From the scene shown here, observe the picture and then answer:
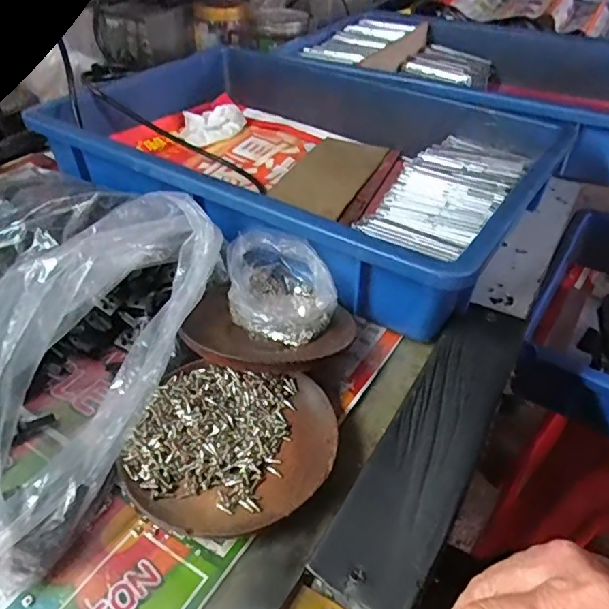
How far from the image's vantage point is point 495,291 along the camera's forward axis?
0.415m

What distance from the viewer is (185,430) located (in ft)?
0.930

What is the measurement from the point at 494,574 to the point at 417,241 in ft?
0.845

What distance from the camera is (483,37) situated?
2.657ft

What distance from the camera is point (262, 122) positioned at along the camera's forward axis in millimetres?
638

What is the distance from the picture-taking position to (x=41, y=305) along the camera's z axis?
0.307 m

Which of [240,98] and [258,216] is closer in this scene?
[258,216]

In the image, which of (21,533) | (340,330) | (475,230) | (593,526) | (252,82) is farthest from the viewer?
(252,82)

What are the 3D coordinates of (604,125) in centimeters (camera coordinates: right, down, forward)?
(28.9, -17.3, 50.0)

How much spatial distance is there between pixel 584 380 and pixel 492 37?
1.979 feet

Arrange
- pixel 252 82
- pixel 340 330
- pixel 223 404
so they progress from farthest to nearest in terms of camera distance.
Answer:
pixel 252 82
pixel 340 330
pixel 223 404

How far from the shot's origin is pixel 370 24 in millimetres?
770

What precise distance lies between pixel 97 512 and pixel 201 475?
0.055 metres

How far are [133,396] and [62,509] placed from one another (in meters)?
0.063

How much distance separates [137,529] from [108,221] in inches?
7.74

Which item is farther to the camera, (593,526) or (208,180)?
(593,526)

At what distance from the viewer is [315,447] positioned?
0.919ft

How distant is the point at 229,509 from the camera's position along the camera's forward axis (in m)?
0.255

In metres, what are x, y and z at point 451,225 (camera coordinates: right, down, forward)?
(0.121, -0.065, 0.427)

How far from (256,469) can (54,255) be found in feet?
0.590

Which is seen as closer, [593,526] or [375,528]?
[375,528]

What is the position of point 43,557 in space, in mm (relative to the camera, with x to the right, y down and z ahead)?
(-117, 114, 233)

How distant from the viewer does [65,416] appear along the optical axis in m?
0.312
